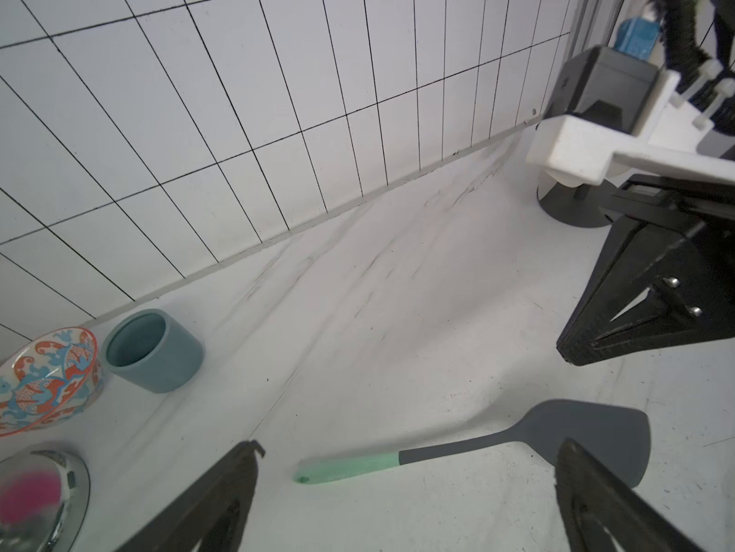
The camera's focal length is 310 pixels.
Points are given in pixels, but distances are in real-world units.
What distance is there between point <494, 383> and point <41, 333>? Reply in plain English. Just about 65.0 centimetres.
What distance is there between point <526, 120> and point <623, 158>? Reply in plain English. Just about 63.6 centimetres.
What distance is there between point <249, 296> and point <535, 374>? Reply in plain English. Just about 39.4 centimetres.
